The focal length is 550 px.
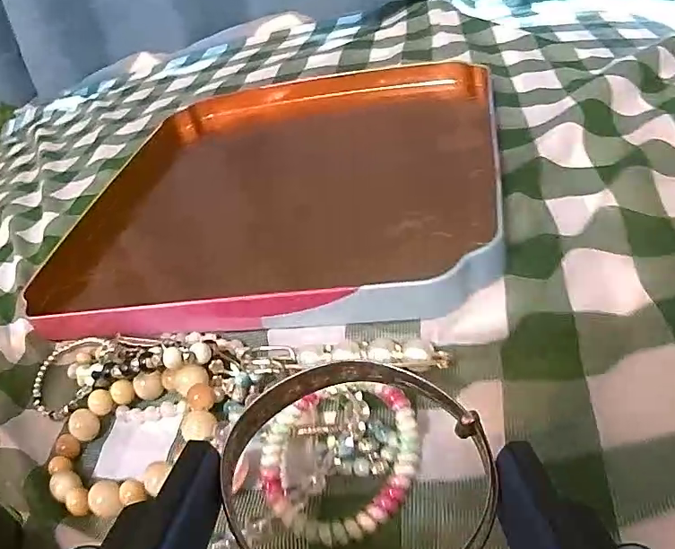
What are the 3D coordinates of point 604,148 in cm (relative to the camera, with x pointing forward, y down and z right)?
(26.4, -6.9, 14.1)

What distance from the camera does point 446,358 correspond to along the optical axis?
18.0cm

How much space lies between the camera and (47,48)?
24.76 inches

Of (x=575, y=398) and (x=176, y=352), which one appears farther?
(x=176, y=352)

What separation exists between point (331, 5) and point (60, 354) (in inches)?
18.20

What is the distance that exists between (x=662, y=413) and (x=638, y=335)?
3.3 centimetres

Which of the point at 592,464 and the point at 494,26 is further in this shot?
the point at 494,26

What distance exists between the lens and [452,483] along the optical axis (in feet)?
0.478

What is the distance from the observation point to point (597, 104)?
289mm

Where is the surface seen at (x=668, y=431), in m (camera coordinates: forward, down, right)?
(0.128, 0.042, 0.091)

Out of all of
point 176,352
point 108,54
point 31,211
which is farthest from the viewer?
point 108,54

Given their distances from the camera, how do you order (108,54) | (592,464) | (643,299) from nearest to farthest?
(592,464) → (643,299) → (108,54)

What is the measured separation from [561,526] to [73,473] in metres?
0.171

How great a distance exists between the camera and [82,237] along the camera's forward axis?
31.9 centimetres

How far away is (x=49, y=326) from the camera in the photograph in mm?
250

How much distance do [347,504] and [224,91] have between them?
0.434 metres

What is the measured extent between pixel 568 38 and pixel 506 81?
0.120 metres

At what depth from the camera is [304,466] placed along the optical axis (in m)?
0.160

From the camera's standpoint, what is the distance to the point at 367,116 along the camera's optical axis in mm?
369

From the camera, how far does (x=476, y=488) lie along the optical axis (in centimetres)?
14.2

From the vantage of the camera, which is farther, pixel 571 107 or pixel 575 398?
pixel 571 107

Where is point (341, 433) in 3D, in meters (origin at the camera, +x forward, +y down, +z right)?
(0.166, 0.049, 0.001)

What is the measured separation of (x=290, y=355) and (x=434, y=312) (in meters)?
0.054
